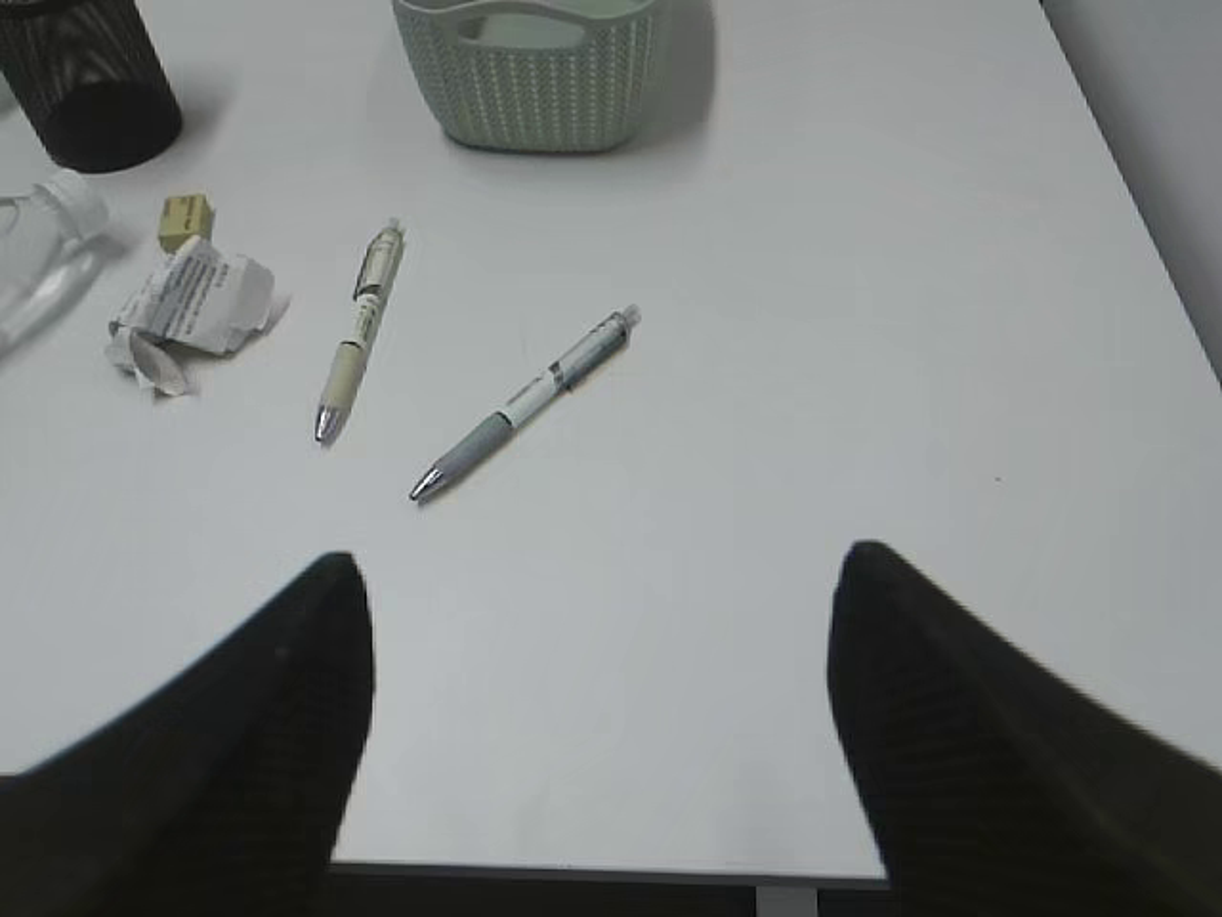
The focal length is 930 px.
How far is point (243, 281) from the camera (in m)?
0.437
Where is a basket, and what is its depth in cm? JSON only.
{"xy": [516, 75], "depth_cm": 48.3}
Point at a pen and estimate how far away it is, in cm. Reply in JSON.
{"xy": [608, 339], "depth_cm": 43.7}
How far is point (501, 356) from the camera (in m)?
0.440
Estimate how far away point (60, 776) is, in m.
0.073
